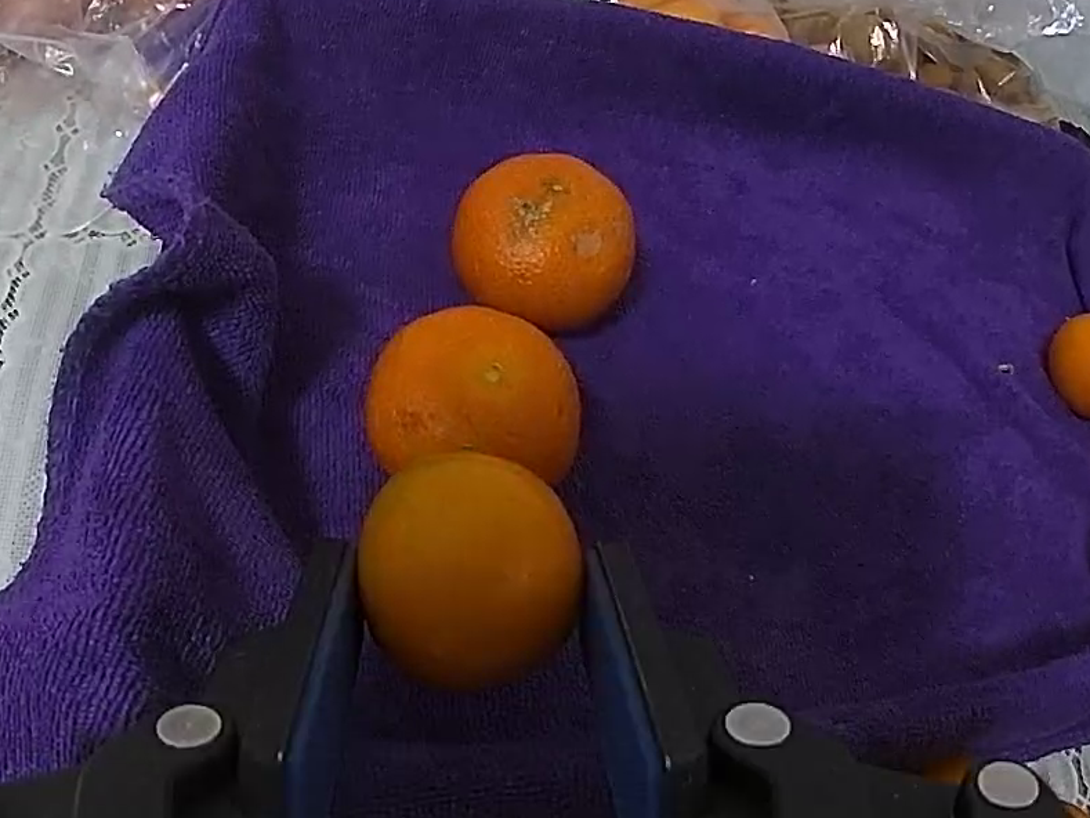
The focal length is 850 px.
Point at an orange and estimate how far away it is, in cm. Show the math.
Position in the image: (539, 230)
Edges: (460, 201), (630, 274)
Size in the image = √((630 - 460)² + (274 - 201)²) = 185 px
Physical size ≈ 4.0 cm
Distance = focal length × physical size / size in the image = 850 × 4.0 / 185 = 18.4 cm
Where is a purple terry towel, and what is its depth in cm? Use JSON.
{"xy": [830, 448], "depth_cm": 19.0}
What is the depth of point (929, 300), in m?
0.24
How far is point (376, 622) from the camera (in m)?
0.11
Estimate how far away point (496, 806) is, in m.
0.10
